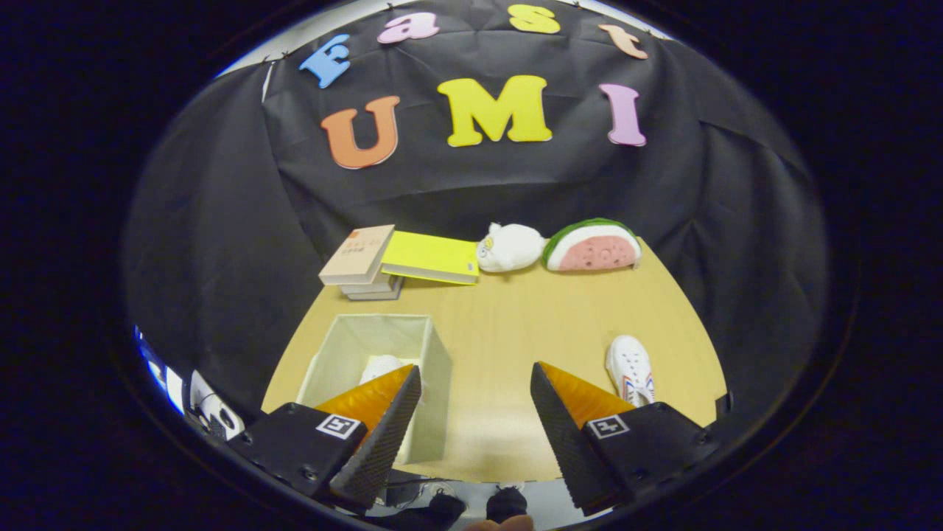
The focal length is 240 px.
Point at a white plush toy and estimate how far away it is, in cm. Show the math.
Location: (510, 247)
Opposite edges: (477, 247), (543, 249)
Size in the image = √((543 − 477)² + (249 − 247)²) = 66 px
Actual size ≈ 18.0 cm
Depth = focal length × actual size / size in the image = 240 × 18.0 / 66 = 65.5 cm
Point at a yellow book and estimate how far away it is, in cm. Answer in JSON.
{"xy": [431, 257], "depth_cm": 61.5}
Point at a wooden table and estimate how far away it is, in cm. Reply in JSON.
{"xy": [508, 324], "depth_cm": 51.3}
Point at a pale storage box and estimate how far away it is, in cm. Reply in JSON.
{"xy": [431, 346], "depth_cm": 33.0}
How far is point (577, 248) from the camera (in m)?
0.588
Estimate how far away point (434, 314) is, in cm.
55.5
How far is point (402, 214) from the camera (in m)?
0.815
